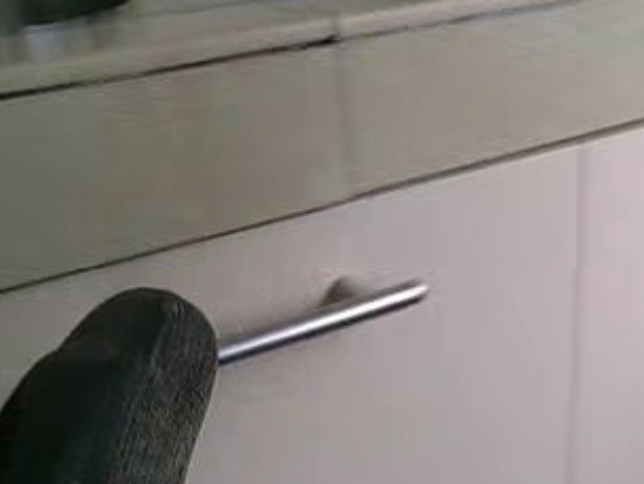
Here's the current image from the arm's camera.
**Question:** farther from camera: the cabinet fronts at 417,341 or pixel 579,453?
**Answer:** Pixel 579,453 is the more distant one.

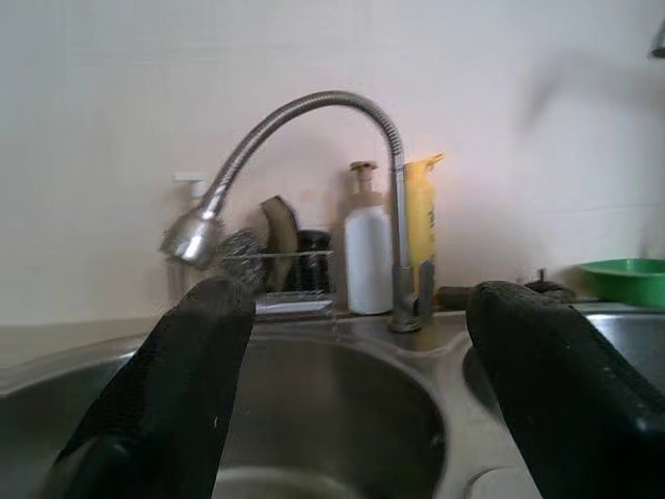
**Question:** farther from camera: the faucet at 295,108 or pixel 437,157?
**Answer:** Pixel 437,157 is the more distant one.

